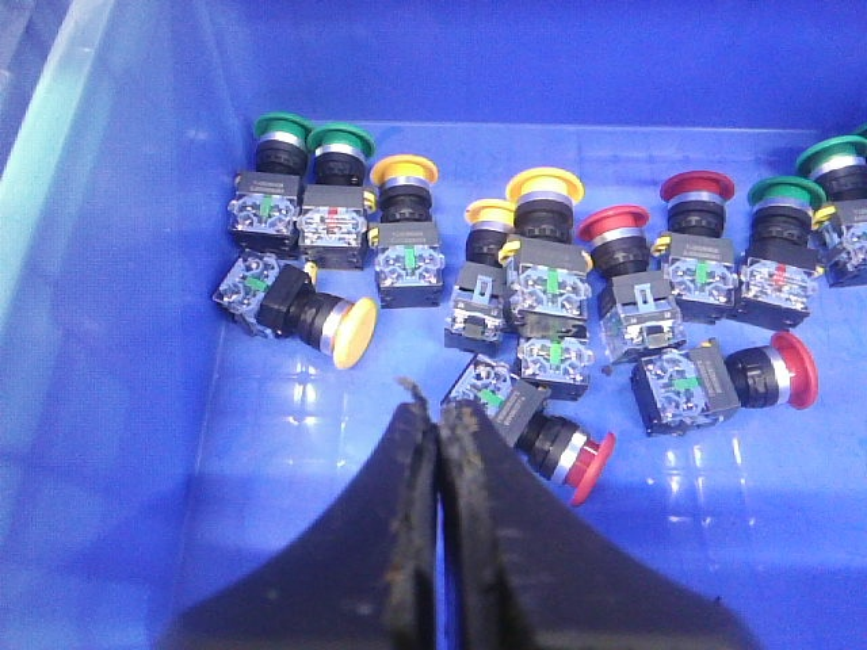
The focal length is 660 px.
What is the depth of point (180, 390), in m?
0.305
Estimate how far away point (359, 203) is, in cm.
35.6
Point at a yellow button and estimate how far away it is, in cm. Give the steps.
Location: (354, 335)
Edge pixels: (342, 369), (366, 298)
Apparent size = sqrt((366 - 342)^2 + (369 - 298)^2) = 75 px
Actual size ≈ 3.7 cm
Distance = focal length * actual size / apparent size = 660 * 3.7 / 75 = 32.6 cm
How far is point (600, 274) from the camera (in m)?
0.355
